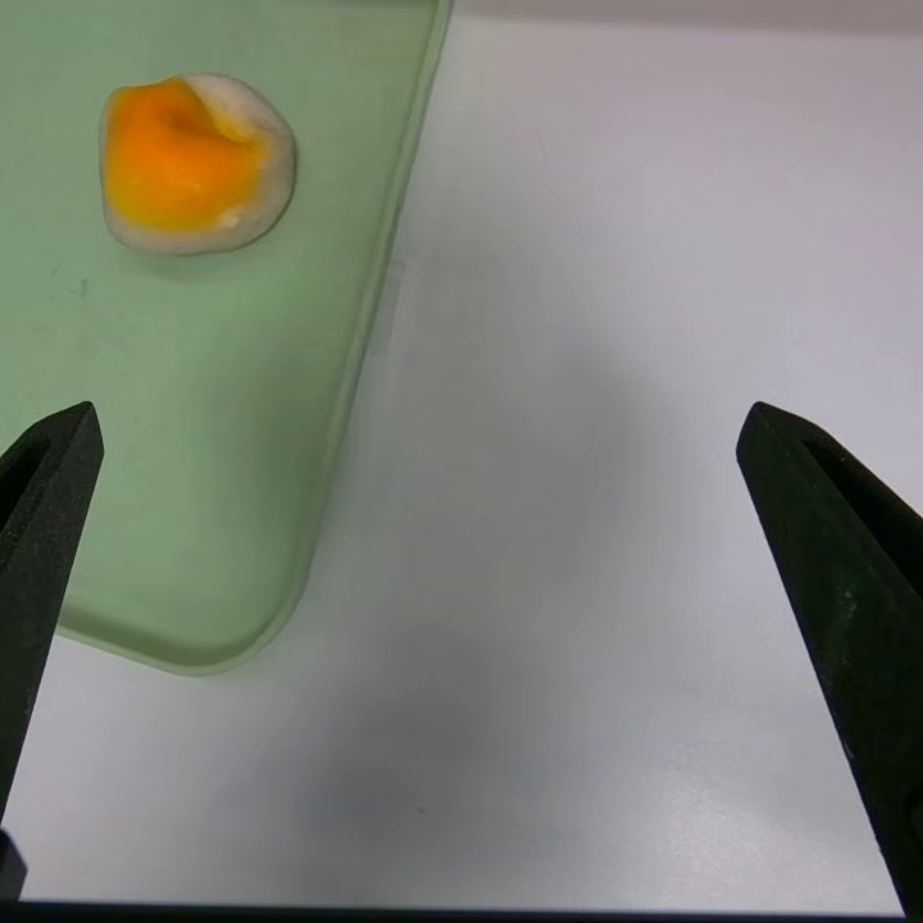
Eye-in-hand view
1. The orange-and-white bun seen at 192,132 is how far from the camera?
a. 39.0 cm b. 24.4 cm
b.
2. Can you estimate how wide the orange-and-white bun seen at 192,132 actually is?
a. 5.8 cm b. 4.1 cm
a.
